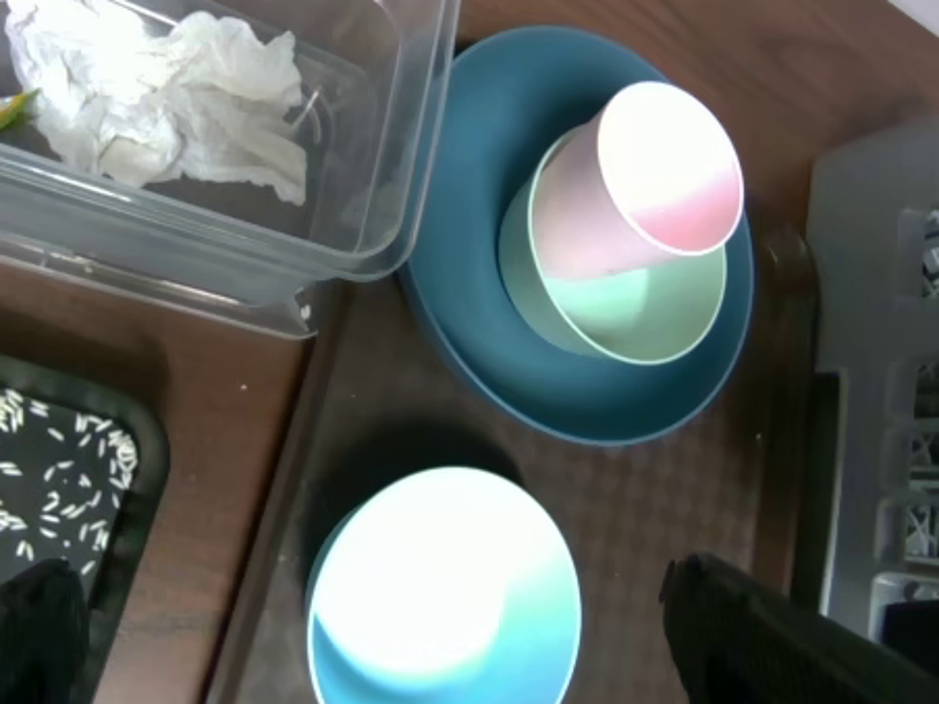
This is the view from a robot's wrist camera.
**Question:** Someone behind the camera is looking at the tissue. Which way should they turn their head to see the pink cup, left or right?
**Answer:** Right

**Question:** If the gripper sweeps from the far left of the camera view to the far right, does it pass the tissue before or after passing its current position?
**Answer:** Before

